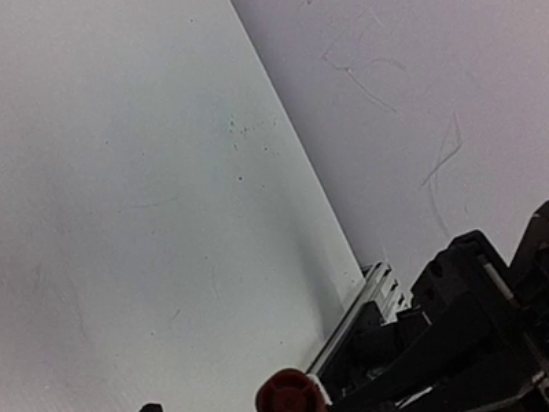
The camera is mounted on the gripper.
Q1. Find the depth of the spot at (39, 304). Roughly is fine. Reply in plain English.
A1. The photo places the spot at (39, 304) at a depth of 294 mm.

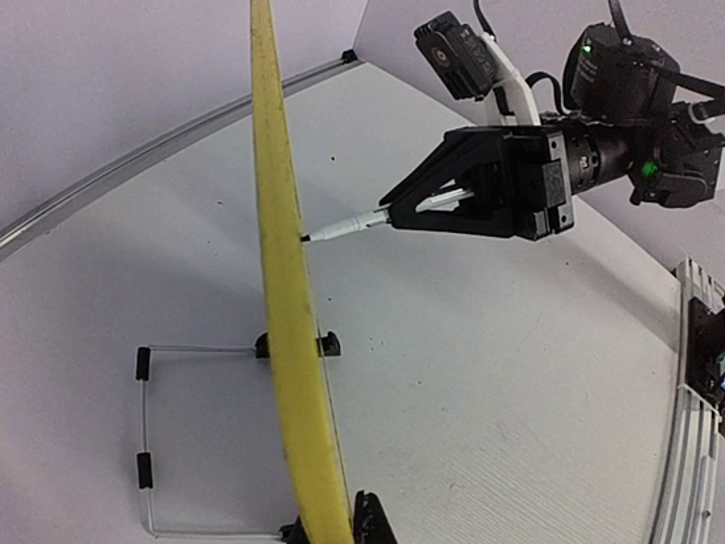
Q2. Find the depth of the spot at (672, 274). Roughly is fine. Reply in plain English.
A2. The photo places the spot at (672, 274) at a depth of 708 mm.

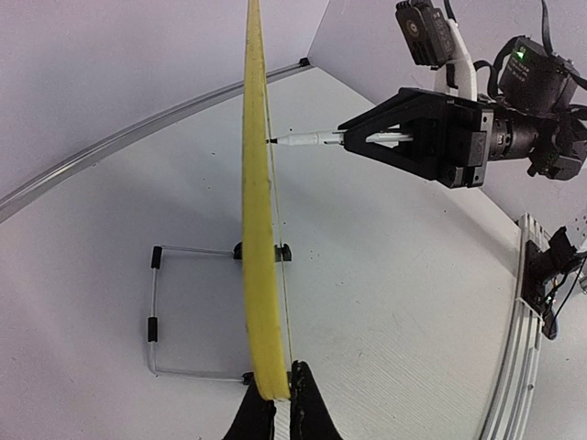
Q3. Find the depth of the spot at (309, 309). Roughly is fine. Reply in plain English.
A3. The photo places the spot at (309, 309) at a depth of 381 mm.

